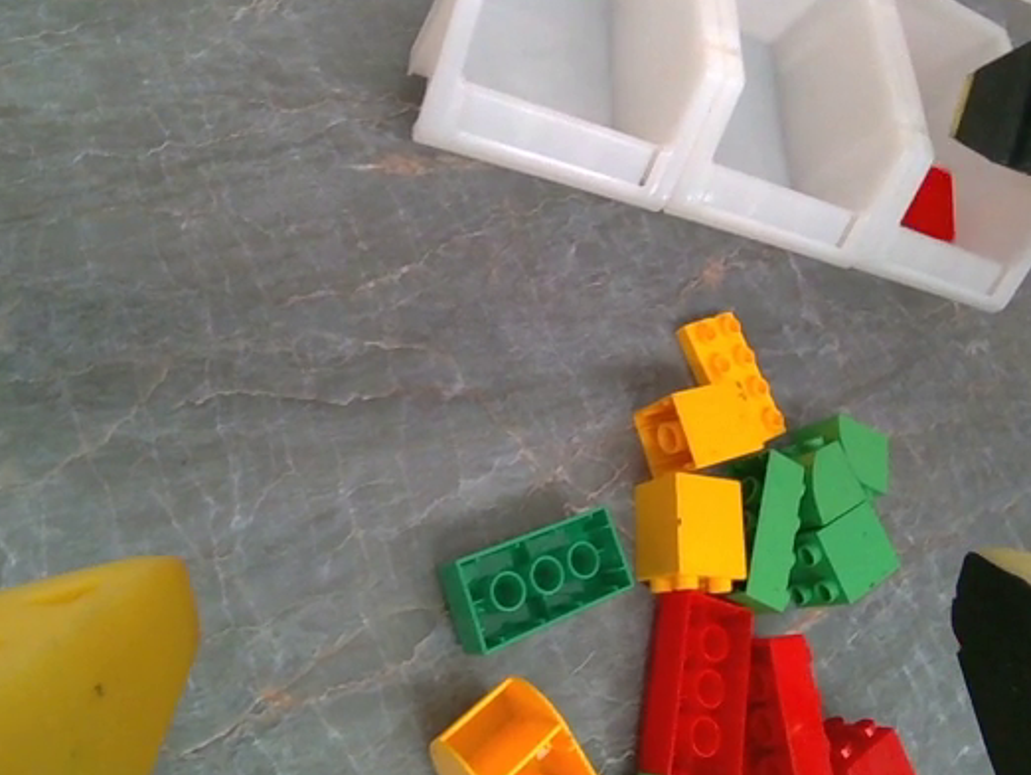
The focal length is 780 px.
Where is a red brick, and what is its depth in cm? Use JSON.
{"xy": [700, 683], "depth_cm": 29.1}
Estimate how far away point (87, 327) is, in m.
0.256
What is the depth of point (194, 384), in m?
0.265
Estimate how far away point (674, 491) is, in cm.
30.4
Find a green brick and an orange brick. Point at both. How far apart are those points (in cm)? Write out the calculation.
Green brick: at (536, 578), depth ~ 28.3 cm
Orange brick: at (690, 528), depth ~ 29.7 cm
Gap in the image plane ~ 6.0 cm
Depth gap = 29.7 - 28.3 = 1.4 cm
Straight-line distance = sqrt(gap in the image plane**2 + depth gap**2) = sqrt(6.0**2 + 1.4**2) = 6.2 cm
